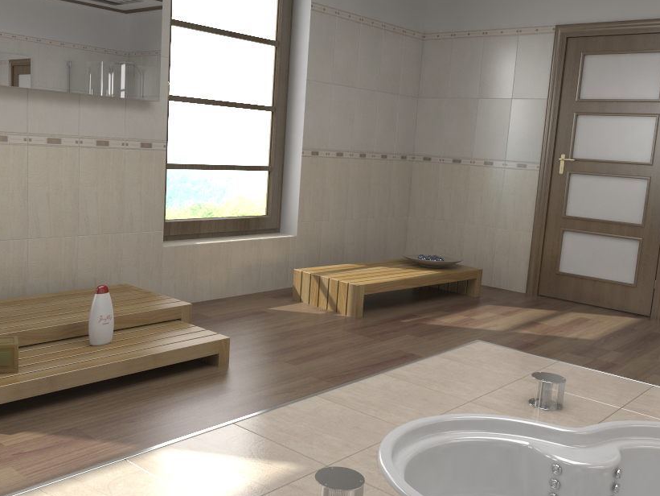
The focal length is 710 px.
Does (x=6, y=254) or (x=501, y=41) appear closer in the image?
(x=6, y=254)

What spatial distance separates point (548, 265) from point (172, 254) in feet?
9.98

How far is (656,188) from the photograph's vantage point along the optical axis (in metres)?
5.26

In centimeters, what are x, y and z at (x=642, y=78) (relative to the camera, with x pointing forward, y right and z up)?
(529, 227, 123)

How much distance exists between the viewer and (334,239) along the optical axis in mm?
5854

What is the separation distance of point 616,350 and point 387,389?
5.78 ft

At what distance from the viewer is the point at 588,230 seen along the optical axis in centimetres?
560

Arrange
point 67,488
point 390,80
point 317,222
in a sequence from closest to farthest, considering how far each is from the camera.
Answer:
point 67,488
point 317,222
point 390,80

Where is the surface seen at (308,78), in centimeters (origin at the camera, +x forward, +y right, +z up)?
(534, -16, 126)

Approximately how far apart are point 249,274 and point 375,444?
8.59 ft

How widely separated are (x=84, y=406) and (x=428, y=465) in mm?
1415

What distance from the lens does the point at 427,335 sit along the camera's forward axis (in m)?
4.37

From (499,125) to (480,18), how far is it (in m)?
0.91

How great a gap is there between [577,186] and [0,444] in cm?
458

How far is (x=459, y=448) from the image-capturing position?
9.71 ft

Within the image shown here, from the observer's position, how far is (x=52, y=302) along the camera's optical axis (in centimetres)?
363

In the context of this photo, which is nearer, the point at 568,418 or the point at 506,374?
the point at 568,418

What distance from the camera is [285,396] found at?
10.3ft

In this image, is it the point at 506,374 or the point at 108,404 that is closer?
the point at 108,404

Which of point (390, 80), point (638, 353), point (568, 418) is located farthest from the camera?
point (390, 80)

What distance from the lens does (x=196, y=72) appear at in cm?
477

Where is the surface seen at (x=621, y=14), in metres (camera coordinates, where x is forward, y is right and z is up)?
(5.32, 2.13, 1.71)

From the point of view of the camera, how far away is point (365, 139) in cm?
598
